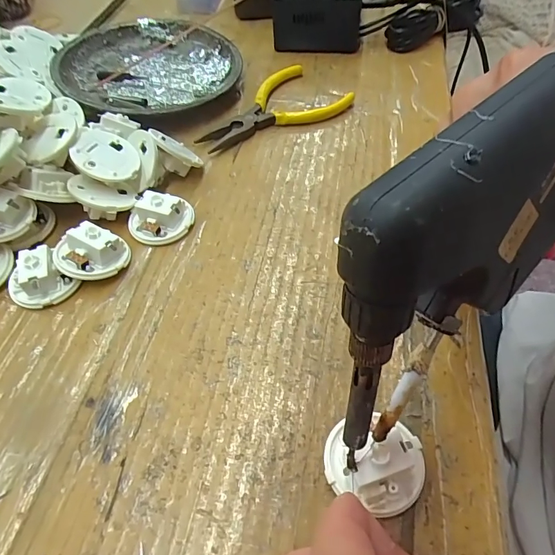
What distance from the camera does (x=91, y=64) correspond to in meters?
0.345

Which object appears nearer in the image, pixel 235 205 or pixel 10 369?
pixel 10 369

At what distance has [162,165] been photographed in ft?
0.871

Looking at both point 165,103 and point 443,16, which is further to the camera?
point 443,16

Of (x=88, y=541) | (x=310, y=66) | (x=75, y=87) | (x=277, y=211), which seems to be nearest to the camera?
(x=88, y=541)

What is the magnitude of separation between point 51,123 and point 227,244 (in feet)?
0.423

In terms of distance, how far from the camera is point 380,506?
0.508 ft

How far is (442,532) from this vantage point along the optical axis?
6.07 inches

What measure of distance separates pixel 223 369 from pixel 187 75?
0.263m

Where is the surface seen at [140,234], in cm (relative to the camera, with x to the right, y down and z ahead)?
(-8.0, -2.6, 24.2)

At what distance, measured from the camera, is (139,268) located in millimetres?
231

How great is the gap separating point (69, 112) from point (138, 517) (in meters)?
0.262

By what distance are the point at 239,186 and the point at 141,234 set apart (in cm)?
7.1

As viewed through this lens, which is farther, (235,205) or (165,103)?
(165,103)

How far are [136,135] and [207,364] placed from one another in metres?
0.156

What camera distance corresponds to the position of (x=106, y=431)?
0.178 metres

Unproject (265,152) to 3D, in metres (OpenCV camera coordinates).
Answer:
(-0.008, -0.089, 0.292)

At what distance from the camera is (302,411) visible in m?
0.183

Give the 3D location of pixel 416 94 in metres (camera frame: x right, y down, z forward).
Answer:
(0.112, -0.148, 0.332)

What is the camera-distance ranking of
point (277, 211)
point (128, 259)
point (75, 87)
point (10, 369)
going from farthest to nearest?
point (75, 87) > point (277, 211) > point (128, 259) > point (10, 369)

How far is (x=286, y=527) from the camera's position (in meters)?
0.156

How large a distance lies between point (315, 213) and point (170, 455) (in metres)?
0.157

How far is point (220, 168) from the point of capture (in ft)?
0.930
